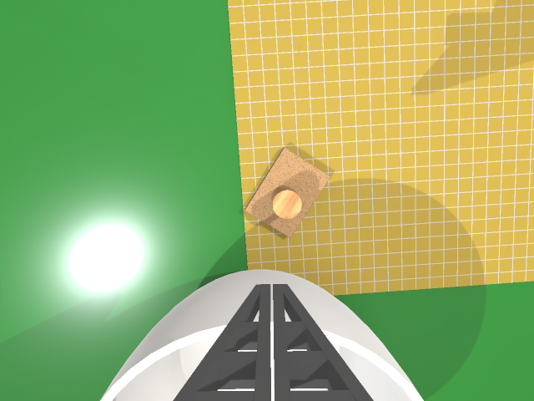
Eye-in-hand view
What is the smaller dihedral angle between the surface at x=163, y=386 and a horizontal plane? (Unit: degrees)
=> 75 degrees
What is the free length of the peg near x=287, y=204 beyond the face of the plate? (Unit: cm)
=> 3.2 cm
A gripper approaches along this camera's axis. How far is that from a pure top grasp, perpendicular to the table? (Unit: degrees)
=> 9 degrees
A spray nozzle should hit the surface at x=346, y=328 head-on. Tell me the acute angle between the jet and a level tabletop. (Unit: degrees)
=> 1 degree
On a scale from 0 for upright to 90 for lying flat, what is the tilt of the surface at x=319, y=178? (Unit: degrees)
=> 90 degrees
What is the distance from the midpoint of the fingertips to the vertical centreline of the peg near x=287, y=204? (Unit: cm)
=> 1.7 cm
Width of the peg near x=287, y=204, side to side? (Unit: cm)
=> 2.2 cm
